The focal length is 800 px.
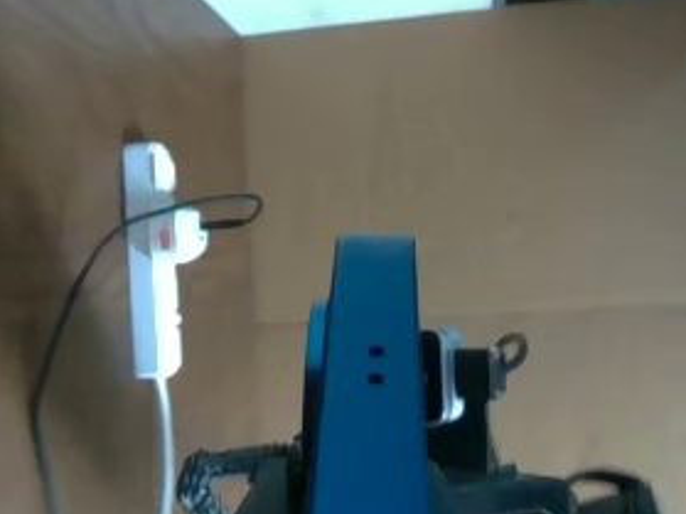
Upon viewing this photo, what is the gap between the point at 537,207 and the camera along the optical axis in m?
1.042

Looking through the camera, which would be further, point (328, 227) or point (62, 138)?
point (328, 227)

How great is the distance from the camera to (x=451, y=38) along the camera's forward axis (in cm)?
106.5

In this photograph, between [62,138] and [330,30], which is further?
[330,30]

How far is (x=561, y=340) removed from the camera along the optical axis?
3.403 feet

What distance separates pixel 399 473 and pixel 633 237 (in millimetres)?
1009

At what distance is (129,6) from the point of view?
0.734 meters

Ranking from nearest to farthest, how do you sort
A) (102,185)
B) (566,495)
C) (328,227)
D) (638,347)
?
(566,495)
(102,185)
(638,347)
(328,227)

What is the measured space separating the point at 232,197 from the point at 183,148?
0.171 meters

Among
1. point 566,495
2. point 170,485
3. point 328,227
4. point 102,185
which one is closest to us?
point 566,495

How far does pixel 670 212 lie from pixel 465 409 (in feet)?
2.472

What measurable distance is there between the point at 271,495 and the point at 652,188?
3.345 ft

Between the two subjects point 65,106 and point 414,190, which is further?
point 414,190

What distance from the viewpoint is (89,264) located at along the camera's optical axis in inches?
24.63

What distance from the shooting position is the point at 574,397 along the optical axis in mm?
1034

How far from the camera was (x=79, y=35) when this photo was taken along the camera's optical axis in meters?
0.625

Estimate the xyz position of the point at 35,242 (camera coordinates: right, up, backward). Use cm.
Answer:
(-20.9, 1.0, -54.6)

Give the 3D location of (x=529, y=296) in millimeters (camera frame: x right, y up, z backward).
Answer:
(245, -51, -1045)

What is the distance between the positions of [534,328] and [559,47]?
369 mm

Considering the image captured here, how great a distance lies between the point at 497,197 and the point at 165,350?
52.3 cm

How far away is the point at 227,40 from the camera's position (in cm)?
106.0

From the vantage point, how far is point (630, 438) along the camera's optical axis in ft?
3.346

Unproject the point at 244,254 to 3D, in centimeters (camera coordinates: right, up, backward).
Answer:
(-13.2, 0.4, -108.6)
